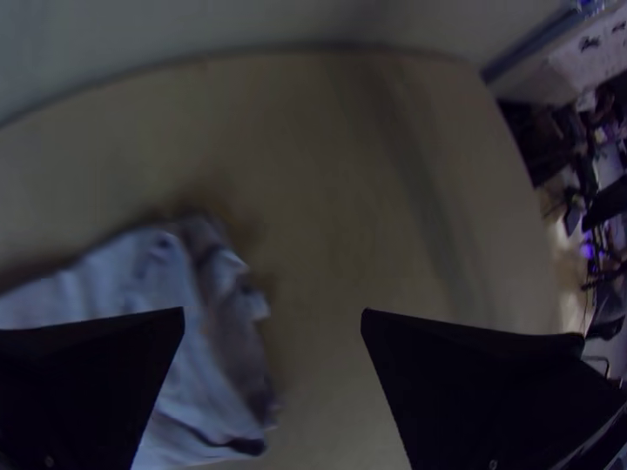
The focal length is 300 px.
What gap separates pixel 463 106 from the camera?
1.628 feet

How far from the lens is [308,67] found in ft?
1.215

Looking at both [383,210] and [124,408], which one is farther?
[383,210]

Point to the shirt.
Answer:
(169,383)

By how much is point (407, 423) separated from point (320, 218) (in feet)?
0.857

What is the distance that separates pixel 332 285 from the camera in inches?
12.32

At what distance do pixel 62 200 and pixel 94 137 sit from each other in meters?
0.078

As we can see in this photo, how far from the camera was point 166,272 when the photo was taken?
0.236 m

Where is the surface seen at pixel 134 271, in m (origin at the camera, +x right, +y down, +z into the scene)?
(-0.158, 0.033, 0.234)

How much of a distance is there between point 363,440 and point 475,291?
261 mm

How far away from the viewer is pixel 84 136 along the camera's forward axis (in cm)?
24.1

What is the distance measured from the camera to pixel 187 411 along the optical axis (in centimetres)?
21.3

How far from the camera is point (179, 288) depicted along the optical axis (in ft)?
0.769

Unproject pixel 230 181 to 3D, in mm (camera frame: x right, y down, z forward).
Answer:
(-83, -55, 294)

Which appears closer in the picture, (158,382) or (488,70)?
(158,382)

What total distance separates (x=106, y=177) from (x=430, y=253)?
15.32 inches

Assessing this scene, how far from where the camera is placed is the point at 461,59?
21.25 inches

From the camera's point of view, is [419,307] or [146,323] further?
[419,307]
